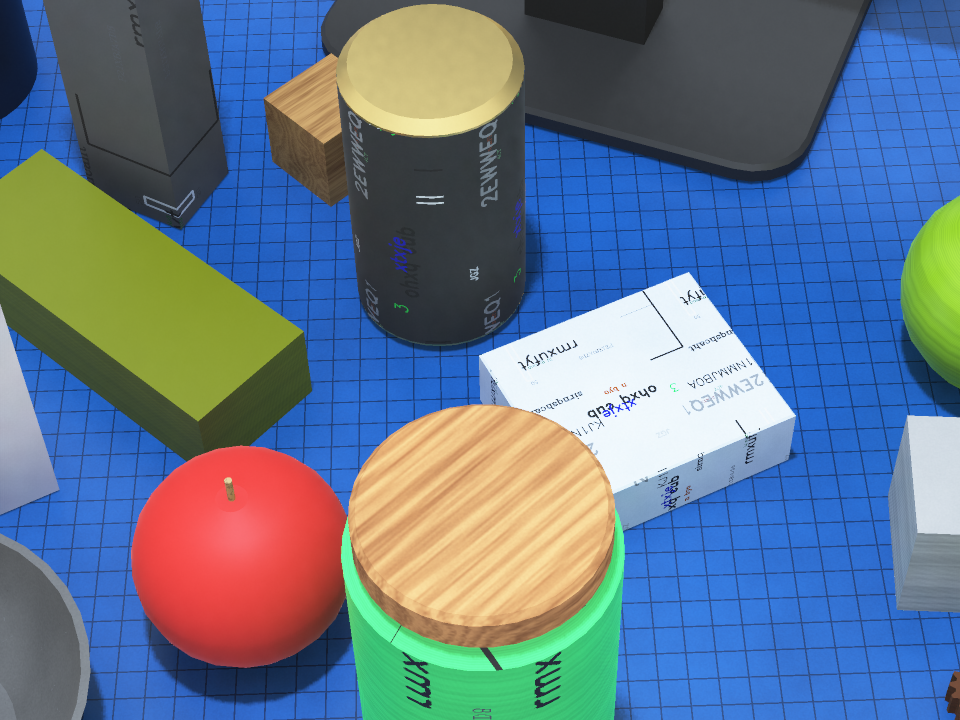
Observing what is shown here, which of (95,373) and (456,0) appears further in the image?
(456,0)

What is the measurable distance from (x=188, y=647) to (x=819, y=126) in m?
0.357

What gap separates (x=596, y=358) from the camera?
74.1cm

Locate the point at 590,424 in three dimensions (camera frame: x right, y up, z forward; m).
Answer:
(0.039, -0.023, 0.723)

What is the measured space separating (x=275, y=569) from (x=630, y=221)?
24.6 centimetres

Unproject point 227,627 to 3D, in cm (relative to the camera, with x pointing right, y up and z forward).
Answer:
(-8.1, -8.6, 65.2)

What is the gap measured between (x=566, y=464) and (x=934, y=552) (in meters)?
0.173

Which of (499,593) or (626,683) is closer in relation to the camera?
(499,593)

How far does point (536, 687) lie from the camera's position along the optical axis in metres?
0.560

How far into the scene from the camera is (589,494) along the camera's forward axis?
1.830ft

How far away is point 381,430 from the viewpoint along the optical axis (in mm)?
758

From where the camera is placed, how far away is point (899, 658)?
0.693 metres

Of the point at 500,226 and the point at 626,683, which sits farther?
the point at 500,226

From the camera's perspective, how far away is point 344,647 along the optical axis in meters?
0.700

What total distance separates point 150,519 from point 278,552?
0.153 ft

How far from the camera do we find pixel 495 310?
773mm

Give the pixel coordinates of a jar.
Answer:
(484,571)

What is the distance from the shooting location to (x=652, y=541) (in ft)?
2.379

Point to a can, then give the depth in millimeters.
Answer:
[435,171], 702 millimeters
